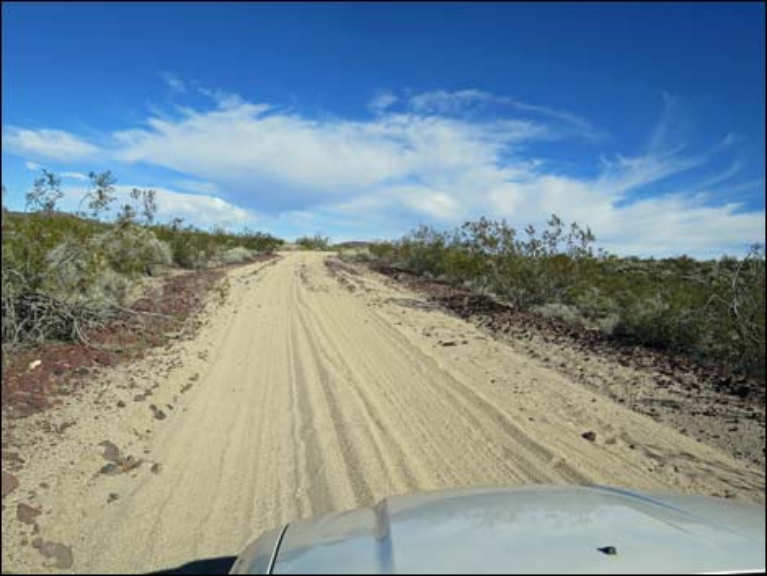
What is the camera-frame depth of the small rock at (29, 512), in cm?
442.6
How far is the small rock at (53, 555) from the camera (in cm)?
394.8
